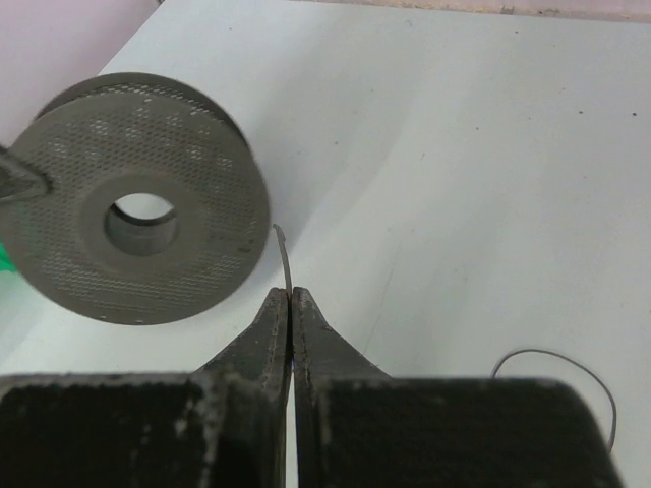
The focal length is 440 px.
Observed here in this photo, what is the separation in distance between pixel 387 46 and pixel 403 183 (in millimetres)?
231

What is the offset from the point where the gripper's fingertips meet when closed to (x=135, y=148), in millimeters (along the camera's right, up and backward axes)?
(-116, 82, -135)

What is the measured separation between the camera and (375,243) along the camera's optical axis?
0.446 m

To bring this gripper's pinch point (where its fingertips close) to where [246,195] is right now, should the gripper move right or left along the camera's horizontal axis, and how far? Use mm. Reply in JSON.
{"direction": "left", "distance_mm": 49}

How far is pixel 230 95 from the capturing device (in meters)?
0.626

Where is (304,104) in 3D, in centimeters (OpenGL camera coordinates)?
(-2.9, 18.4, -57.5)

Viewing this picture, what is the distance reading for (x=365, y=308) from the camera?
0.415 m

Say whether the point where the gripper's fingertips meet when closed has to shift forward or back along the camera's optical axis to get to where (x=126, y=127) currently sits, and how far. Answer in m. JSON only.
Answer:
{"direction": "forward", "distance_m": 0.127}

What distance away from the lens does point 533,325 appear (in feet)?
1.216

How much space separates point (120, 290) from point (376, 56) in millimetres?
441

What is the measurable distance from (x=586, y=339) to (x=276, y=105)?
443 millimetres

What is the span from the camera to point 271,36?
0.671 metres

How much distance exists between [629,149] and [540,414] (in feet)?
1.592

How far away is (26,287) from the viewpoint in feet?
1.789

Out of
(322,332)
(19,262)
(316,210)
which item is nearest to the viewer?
(322,332)

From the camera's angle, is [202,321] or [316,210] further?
[316,210]

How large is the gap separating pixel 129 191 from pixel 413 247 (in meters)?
0.263

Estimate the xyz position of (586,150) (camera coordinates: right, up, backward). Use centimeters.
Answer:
(25.0, 9.0, -43.8)

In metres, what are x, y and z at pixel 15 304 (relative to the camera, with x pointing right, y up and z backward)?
(-0.404, -0.079, -0.536)

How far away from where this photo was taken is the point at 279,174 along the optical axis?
52.6cm

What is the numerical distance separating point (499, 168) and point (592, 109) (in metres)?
0.112

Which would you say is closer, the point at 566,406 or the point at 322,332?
the point at 566,406

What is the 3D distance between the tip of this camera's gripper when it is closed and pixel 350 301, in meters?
0.278

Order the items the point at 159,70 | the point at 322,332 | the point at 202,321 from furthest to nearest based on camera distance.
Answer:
the point at 159,70 → the point at 202,321 → the point at 322,332

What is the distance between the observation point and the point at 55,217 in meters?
0.296

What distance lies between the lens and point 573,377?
34.5 centimetres

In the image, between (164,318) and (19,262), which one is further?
(164,318)
